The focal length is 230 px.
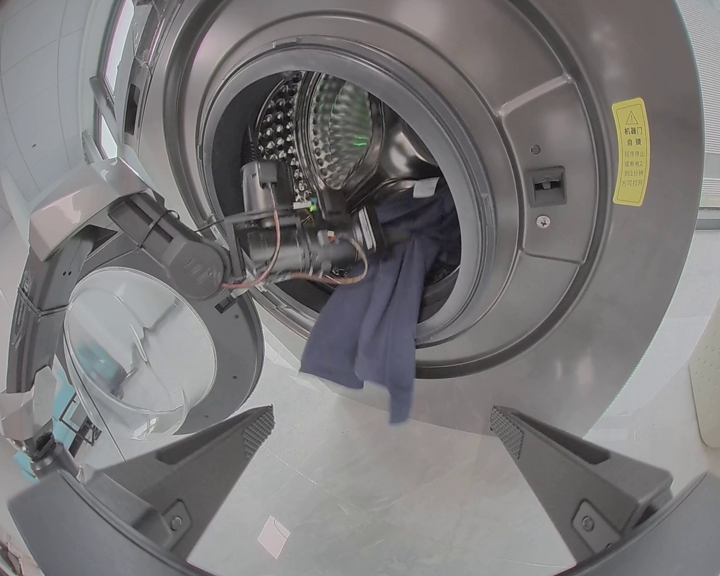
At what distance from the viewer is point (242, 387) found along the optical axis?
388mm

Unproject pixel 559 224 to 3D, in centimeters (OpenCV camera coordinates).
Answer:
(11.7, -3.8, 10.6)

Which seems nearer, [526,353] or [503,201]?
[503,201]

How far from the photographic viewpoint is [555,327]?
0.486 ft

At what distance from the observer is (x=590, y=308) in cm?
12.0

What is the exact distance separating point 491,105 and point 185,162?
336 mm

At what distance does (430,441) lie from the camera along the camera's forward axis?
1.400ft

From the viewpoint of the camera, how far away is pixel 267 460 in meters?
0.559

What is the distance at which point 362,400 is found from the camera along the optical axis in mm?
570

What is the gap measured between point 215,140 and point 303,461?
680 millimetres

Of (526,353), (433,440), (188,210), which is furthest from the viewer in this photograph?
(433,440)

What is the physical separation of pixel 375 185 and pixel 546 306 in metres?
0.394

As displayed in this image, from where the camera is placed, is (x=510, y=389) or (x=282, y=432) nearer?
(x=510, y=389)

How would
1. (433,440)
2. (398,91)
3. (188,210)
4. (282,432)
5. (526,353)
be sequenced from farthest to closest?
(282,432) → (433,440) → (188,210) → (526,353) → (398,91)

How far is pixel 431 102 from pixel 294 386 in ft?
2.725

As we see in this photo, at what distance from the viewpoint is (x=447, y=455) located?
1.266 feet

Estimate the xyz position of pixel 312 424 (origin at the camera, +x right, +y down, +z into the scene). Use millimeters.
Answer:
(-138, 385, 601)

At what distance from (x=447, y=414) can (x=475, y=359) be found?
0.699 feet

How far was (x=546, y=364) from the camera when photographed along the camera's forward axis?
6.97 inches

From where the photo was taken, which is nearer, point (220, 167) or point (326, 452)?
point (220, 167)

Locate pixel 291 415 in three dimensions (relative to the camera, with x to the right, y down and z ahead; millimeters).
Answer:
(-219, 394, 662)

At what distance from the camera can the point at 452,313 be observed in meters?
0.200

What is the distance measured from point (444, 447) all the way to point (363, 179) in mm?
580
